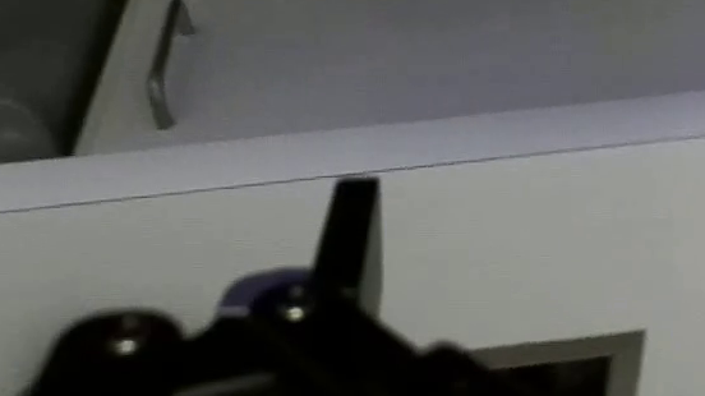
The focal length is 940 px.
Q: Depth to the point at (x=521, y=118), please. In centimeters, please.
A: About 49 centimeters
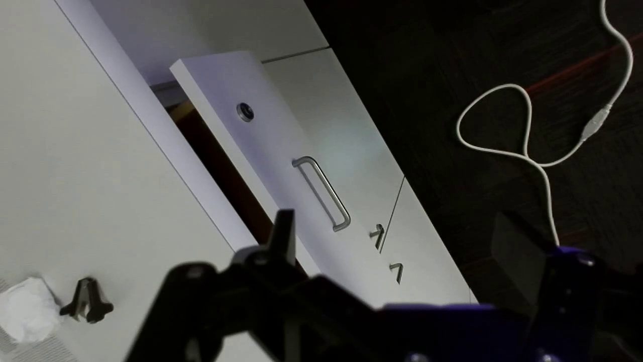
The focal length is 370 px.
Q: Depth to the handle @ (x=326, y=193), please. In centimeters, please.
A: About 52 centimeters
